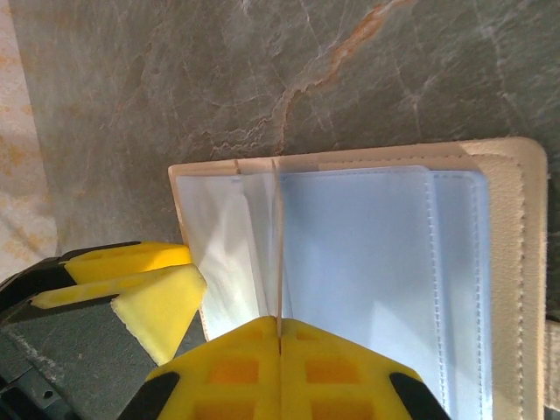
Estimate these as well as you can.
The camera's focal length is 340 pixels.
depth check: point (x=520, y=201) beyond point (x=344, y=321)? No
If I'm looking through this camera, how far away is point (x=388, y=35)? (Unit: cm) About 9.1 cm
Where along the depth axis is point (x=271, y=362), counting from the camera? (Unit: cm) About 6.8 cm
Checking: how far is point (x=123, y=278) from my camera right now? (Unit: cm) About 14.2 cm
How long would a straight line from point (x=520, y=201) to point (x=123, y=278) be? (Unit: cm) About 13.9 cm
what is distance of point (x=524, y=184) to the camera
(Unit: cm) About 7.1 cm
How much distance separates the camera from point (x=194, y=87)? (Unit: cm) About 16.3 cm
